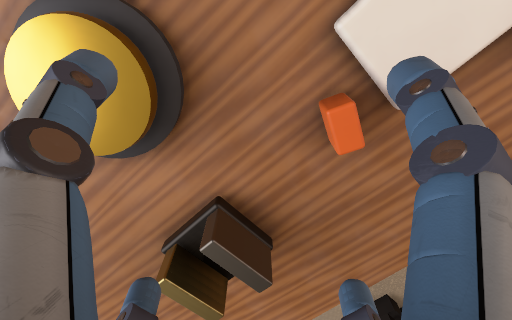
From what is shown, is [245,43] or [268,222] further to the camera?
[268,222]

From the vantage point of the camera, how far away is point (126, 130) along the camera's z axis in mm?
254

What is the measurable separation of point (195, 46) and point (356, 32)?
147mm

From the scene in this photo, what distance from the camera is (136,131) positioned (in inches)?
10.09

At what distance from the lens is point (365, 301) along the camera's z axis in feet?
0.483

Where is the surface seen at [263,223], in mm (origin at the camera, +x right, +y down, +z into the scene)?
(10, 83, 361)

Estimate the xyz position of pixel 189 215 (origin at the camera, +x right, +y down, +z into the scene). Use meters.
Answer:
(-0.085, 0.071, 0.356)

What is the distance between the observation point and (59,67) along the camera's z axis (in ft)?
0.267

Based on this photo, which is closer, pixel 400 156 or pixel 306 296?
pixel 400 156

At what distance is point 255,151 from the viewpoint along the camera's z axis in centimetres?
31.5

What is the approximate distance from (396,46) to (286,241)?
260 millimetres

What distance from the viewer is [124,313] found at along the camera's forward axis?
0.139 m

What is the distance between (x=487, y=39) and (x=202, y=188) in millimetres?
317

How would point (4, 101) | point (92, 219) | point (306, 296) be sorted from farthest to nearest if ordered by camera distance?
1. point (306, 296)
2. point (92, 219)
3. point (4, 101)

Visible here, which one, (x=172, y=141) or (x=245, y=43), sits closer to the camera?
(x=245, y=43)

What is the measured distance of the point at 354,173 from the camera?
327 millimetres

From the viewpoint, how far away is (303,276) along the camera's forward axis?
0.405 metres

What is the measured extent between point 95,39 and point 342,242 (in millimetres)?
356

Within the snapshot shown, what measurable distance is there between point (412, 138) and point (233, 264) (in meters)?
0.249

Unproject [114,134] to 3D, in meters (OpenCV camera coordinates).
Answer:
(-0.130, -0.023, 0.255)

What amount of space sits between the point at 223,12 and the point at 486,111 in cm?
28.8

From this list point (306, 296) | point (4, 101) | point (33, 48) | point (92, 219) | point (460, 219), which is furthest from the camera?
point (306, 296)

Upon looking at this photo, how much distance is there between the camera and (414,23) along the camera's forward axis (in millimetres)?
240
